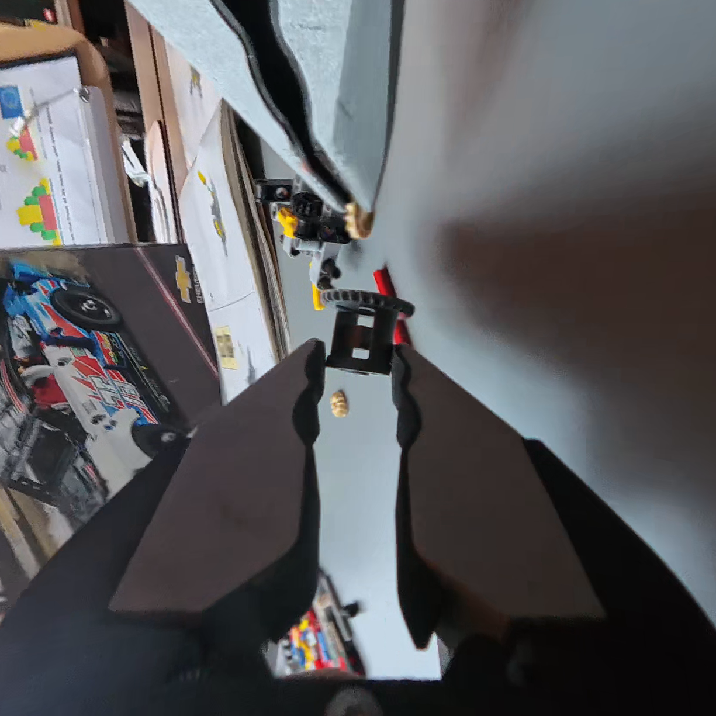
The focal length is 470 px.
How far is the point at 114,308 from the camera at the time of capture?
17.48 inches

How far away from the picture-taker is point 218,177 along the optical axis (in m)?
0.335

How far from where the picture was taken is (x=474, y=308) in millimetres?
143

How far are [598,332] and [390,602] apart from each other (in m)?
0.171

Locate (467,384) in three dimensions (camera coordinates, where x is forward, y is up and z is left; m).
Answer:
(0.150, -0.009, -0.035)

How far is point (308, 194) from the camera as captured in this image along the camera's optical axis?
0.199 meters

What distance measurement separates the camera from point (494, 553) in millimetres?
70

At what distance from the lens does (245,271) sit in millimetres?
327

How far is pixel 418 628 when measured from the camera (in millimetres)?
75

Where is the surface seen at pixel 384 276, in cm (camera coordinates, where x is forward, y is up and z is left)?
(18.1, 3.0, -1.1)

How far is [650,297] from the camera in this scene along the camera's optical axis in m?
0.097

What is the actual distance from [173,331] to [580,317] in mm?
429

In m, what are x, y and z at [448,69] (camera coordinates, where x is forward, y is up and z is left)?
(0.139, 0.081, -0.026)

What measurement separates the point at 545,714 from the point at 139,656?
48 mm

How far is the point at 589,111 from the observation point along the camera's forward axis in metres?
0.103

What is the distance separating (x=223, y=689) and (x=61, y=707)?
0.020 meters
